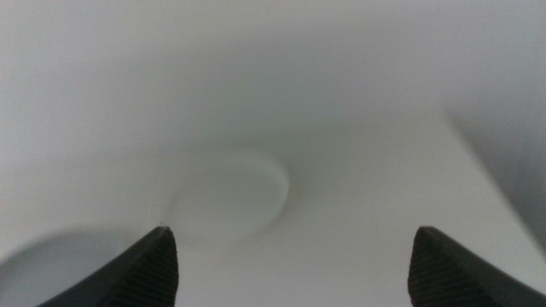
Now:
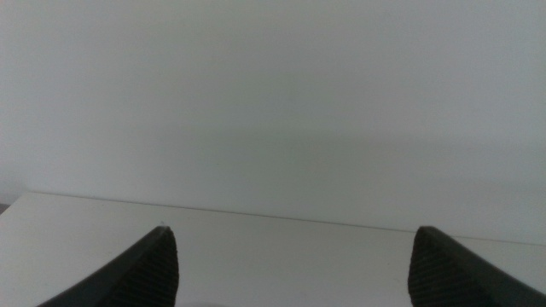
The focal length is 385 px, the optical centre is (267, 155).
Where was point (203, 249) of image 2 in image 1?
[89, 184]
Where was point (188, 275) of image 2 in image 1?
[73, 207]
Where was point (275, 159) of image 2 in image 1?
[145, 75]
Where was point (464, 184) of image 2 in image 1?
[322, 62]
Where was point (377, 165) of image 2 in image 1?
[242, 60]
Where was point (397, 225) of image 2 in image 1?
[277, 121]
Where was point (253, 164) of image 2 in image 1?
[125, 85]
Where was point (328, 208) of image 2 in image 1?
[210, 119]
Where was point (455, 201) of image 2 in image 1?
[319, 82]
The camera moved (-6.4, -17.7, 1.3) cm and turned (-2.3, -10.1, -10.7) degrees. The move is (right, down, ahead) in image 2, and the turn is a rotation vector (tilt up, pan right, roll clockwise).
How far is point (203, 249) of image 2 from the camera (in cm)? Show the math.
Match in image 1: (89, 184)
Lens distortion: small
Corrected for the turn = (89, 184) rotated by (2.3, 10.1, 10.7) degrees = (165, 142)
Shift in y = 142 - 249 = -107 px
Pixels from centre = 142 - 155 = -13 px
Depth = (focal length * move down - pixels from centre * move ahead) / shift = (385 * (-17.7) - (-13) * 1.3) / (-107) = (-6814.5 - (-16.9)) / (-107) = -6797.6 / (-107) = 63.5 cm
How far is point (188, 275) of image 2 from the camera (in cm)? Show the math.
Match in image 1: (73, 207)
Lens distortion: small
Corrected for the turn = (73, 207) rotated by (2.3, 10.1, 10.7) degrees = (148, 160)
Shift in y = 160 - 275 = -115 px
Pixels from centre = 160 - 155 = 5 px
Depth = (focal length * move down - pixels from centre * move ahead) / shift = (385 * (-17.7) - 5 * 1.3) / (-115) = (-6814.5 - 6.5) / (-115) = -6821 / (-115) = 59.3 cm
